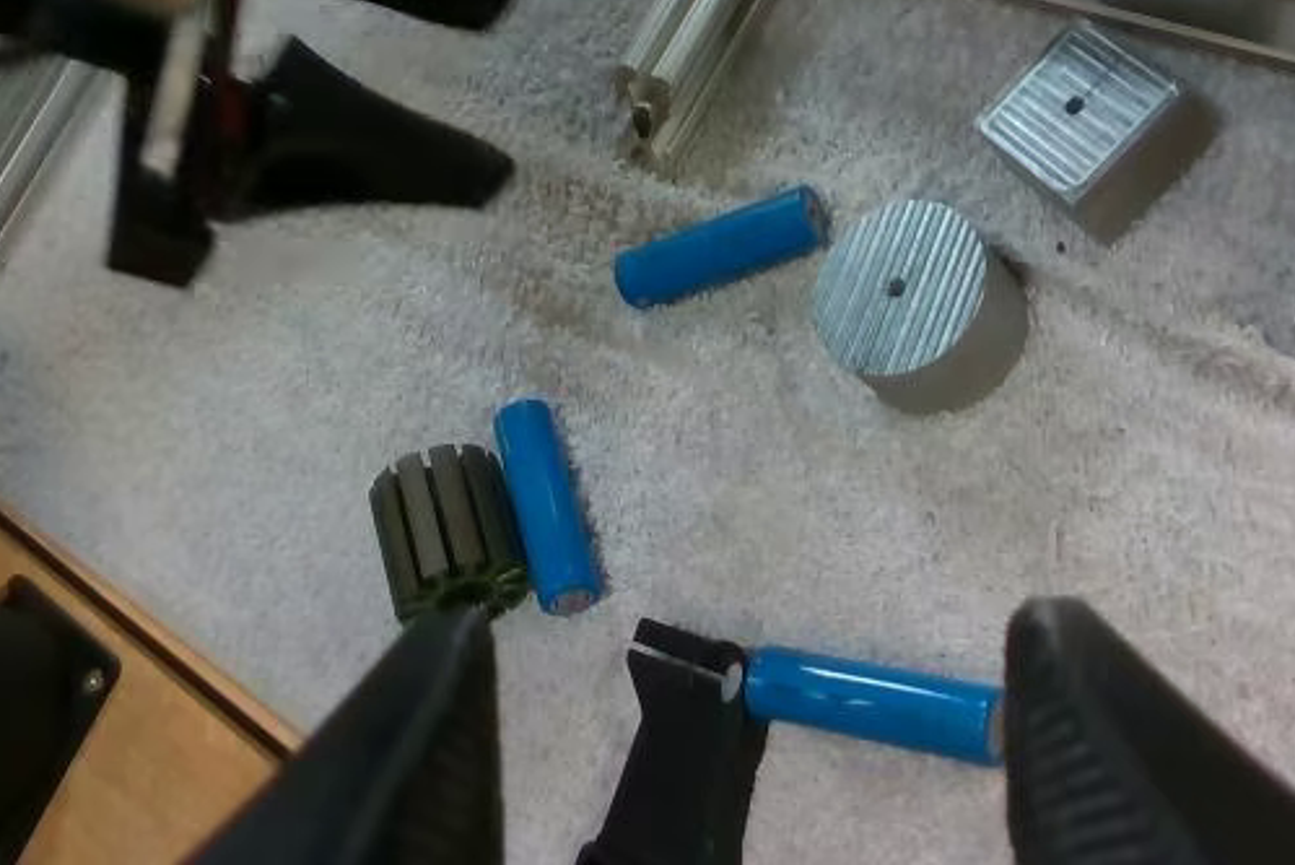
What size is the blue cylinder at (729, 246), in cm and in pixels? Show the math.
True span ~ 6.7 cm
Endpoints: (618, 288), (827, 210)
Span in pixels = sqrt((827 - 618)**2 + (288 - 210)**2) = 223 px
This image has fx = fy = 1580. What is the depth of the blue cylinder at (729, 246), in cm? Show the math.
Depth = focal length * true span / span in pixels = 1580 * 6.7 / 223 = 47.5 cm
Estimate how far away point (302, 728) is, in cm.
49.3
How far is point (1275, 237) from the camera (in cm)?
38.8
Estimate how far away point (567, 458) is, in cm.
47.8
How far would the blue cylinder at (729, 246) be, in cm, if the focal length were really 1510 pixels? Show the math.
Depth = focal length * true span / span in pixels = 1510 * 6.7 / 223 = 45.4 cm
